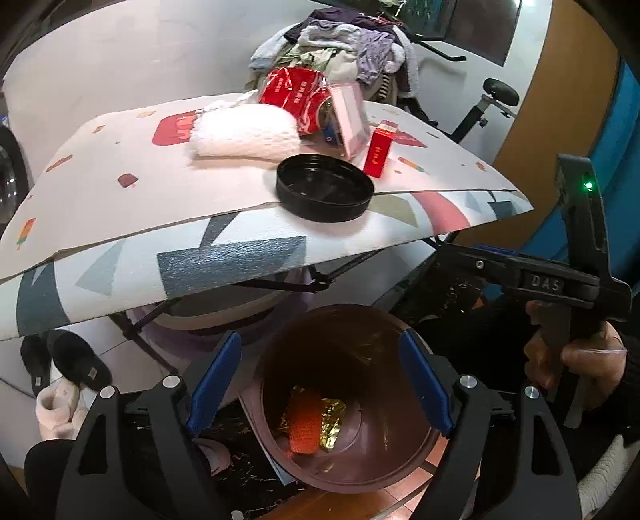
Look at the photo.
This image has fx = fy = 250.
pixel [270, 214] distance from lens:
20.5 cm.
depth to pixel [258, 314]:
50.9 cm.
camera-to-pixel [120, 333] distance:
53.5 cm.
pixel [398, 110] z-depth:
66.3 cm.
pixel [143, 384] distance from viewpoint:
46.6 cm.
